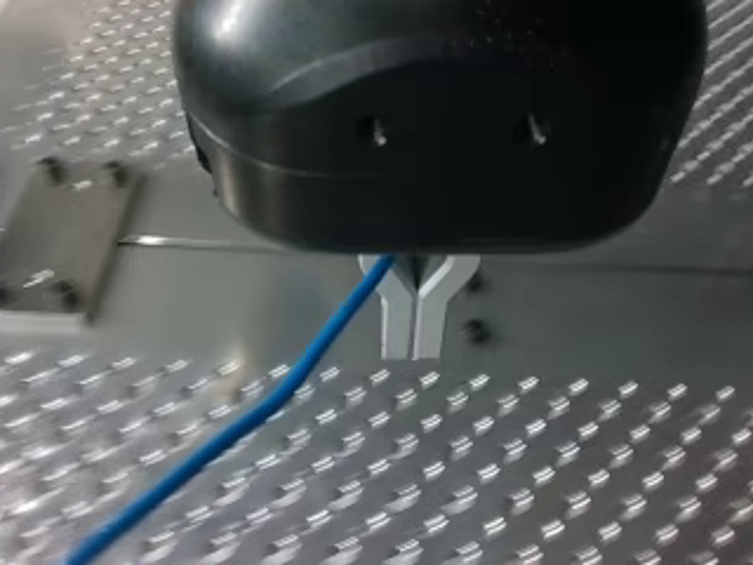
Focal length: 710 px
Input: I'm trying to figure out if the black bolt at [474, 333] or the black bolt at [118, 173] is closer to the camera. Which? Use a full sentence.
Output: Between the black bolt at [474, 333] and the black bolt at [118, 173], the lens is nearest to the black bolt at [474, 333].
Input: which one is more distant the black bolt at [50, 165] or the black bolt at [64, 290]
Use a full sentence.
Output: Between the black bolt at [50, 165] and the black bolt at [64, 290], the more distant from the lens is the black bolt at [50, 165].
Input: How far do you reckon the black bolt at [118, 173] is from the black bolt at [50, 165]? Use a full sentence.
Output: As the crow flies, the black bolt at [118, 173] to the black bolt at [50, 165] is 3.3 centimeters.
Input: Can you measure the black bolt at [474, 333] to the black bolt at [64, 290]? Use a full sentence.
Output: A straight line from the black bolt at [474, 333] to the black bolt at [64, 290] would be 17.0 centimeters long.
